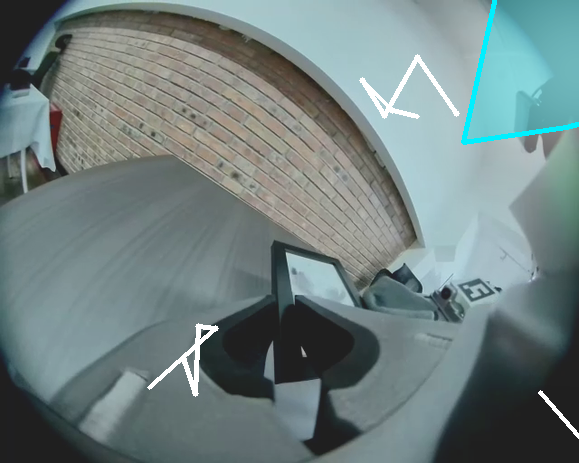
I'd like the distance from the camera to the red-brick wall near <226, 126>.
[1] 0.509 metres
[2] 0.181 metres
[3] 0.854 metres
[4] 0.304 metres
[1] 0.509 metres

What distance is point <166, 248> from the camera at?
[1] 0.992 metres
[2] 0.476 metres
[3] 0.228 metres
[3] 0.228 metres

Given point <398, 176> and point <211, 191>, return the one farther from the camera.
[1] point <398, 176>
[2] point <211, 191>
[1] point <398, 176>

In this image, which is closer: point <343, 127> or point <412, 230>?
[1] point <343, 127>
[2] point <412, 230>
[1] point <343, 127>

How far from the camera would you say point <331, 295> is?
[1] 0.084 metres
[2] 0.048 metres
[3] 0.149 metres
[3] 0.149 metres

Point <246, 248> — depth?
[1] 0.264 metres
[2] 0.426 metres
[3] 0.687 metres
[2] 0.426 metres

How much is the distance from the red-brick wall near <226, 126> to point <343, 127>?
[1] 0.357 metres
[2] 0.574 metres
[2] 0.574 metres

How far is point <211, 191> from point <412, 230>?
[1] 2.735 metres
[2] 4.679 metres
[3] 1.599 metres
[3] 1.599 metres

